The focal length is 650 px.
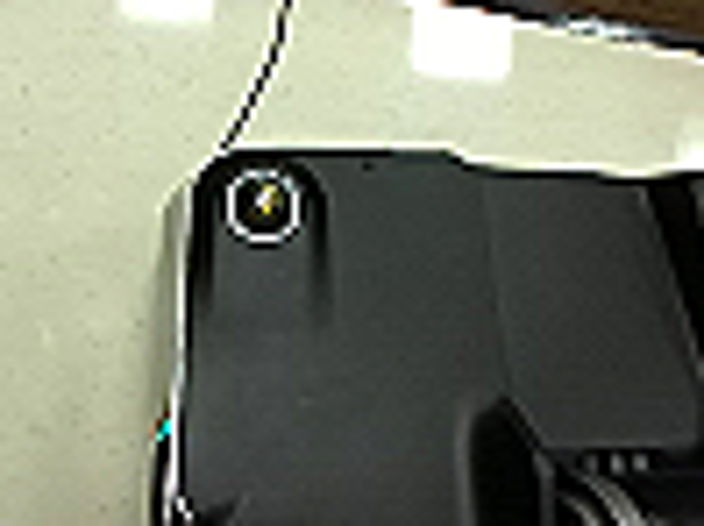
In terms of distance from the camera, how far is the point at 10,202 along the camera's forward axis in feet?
2.38

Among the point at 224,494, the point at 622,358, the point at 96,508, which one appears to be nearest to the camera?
the point at 224,494

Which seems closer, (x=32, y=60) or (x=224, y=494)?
(x=224, y=494)

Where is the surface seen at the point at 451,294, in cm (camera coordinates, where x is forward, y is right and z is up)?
(48.8, 7.5, -2.4)

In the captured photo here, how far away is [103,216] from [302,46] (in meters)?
0.33

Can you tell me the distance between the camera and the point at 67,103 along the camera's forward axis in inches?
29.73

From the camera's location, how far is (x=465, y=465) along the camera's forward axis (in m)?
0.45

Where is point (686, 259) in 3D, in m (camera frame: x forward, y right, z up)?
(0.564, 0.289, 0.003)

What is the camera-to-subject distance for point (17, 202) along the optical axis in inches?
28.56

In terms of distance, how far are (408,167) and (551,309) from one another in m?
0.17

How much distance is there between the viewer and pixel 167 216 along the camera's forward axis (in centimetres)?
53.3

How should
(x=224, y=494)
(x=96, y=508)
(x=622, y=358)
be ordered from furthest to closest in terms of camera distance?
(x=96, y=508)
(x=622, y=358)
(x=224, y=494)

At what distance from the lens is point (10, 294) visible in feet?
2.32

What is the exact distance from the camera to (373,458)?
1.449 ft

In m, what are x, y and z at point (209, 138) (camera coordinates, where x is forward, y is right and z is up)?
(0.779, -0.173, 0.151)

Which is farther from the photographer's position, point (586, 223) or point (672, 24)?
point (672, 24)

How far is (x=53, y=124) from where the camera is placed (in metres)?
0.75

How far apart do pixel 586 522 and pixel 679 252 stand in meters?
0.29

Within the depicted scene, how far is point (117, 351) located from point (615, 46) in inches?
31.88

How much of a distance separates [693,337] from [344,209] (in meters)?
0.32

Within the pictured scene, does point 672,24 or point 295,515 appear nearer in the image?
point 295,515

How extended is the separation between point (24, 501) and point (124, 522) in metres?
0.10

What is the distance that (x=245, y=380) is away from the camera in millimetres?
446
